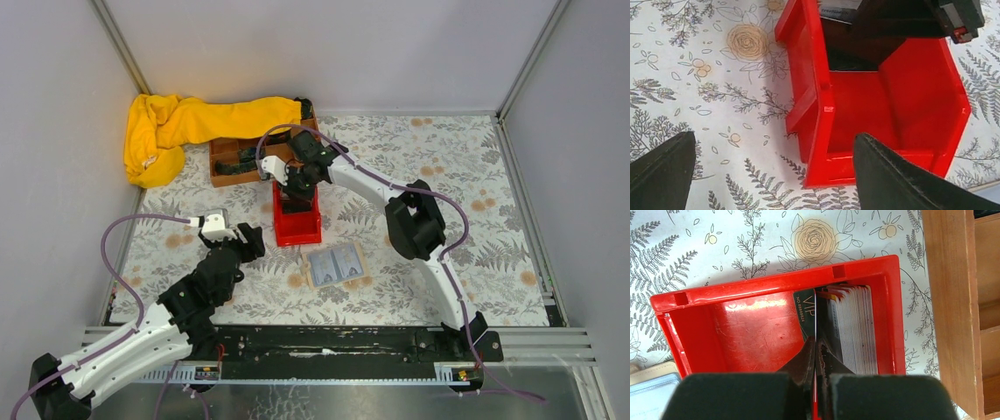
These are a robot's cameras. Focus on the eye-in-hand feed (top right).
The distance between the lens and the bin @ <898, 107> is 357 mm.
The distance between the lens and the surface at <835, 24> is 321 mm.
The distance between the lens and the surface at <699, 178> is 275 mm.
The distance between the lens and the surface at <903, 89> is 351 mm.
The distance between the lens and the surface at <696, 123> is 290 mm.
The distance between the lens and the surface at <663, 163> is 107 mm.
